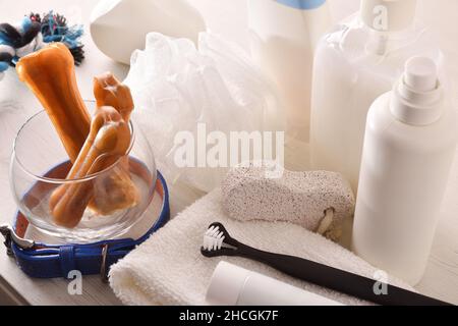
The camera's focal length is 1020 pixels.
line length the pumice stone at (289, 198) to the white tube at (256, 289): 3.4 inches
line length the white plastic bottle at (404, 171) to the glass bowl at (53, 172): 11.1 inches
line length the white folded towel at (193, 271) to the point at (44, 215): 4.6 inches
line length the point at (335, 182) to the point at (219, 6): 12.2 inches
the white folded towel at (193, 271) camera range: 27.7 inches
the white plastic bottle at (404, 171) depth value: 25.8 inches
